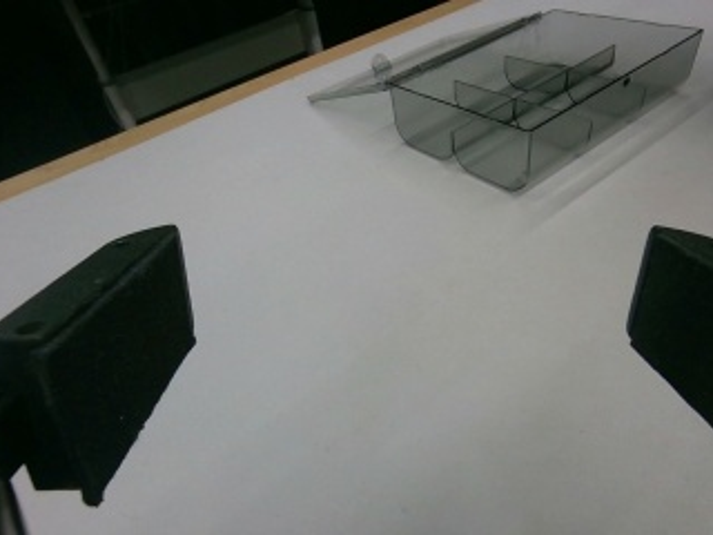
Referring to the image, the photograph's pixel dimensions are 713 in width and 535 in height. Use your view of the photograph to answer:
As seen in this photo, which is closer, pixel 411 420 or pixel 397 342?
pixel 411 420

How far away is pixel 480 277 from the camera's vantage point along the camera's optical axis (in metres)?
0.25

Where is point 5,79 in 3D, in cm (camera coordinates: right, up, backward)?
(-105.3, 56.7, -148.5)

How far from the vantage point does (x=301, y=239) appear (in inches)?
11.89

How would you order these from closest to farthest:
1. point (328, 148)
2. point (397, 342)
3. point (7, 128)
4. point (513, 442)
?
point (513, 442)
point (397, 342)
point (328, 148)
point (7, 128)

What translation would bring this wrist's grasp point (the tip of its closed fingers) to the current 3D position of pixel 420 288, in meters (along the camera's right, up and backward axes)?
(0.019, -0.009, -0.141)

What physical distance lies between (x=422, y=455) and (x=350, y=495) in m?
0.03

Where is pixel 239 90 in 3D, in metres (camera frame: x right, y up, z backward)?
(-0.130, 0.199, -0.546)

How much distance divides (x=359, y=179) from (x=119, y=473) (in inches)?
8.98

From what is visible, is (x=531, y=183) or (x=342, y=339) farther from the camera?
(x=531, y=183)

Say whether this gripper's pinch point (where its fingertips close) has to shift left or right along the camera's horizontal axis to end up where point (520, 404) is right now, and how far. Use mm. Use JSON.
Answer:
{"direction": "right", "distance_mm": 52}

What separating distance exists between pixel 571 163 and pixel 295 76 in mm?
322

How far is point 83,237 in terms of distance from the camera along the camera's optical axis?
0.35 metres

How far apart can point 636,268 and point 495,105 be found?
179mm

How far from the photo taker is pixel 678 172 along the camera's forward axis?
285mm

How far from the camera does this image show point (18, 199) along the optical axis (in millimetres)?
413

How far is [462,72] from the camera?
0.38 metres

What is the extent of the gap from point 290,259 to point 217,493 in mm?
137

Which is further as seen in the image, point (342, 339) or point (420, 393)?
point (342, 339)

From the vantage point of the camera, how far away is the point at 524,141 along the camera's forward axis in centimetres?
26.9

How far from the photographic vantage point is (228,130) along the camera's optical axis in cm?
44.7

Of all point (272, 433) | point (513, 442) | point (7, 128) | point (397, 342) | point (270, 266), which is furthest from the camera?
point (7, 128)

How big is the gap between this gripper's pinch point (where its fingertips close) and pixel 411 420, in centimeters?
10.5

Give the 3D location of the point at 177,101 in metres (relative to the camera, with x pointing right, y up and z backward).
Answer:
(-0.610, 0.567, -1.671)

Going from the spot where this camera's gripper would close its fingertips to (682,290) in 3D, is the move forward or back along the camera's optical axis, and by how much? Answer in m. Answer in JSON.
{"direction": "back", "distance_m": 0.032}

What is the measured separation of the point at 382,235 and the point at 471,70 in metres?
0.18

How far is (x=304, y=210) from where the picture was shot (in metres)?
0.33
